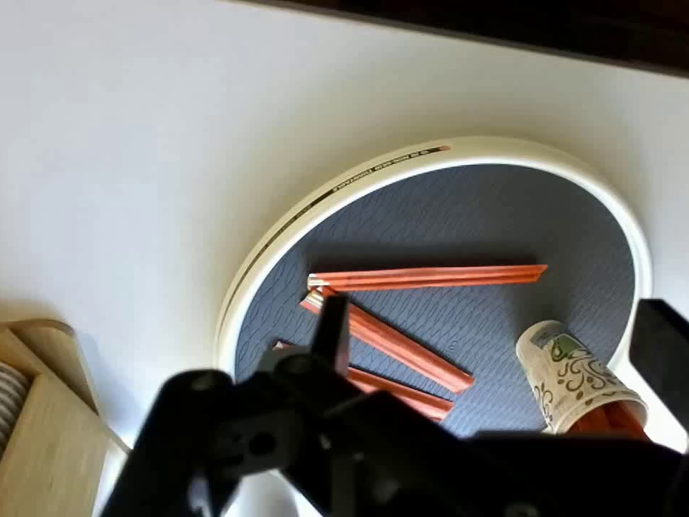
dark round turntable pixel = [537, 194]
range to point [285, 425] (millimeters) = 115
depth of point [621, 294] (millimeters) = 535
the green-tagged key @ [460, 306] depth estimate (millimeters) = Green-tagged key not found.
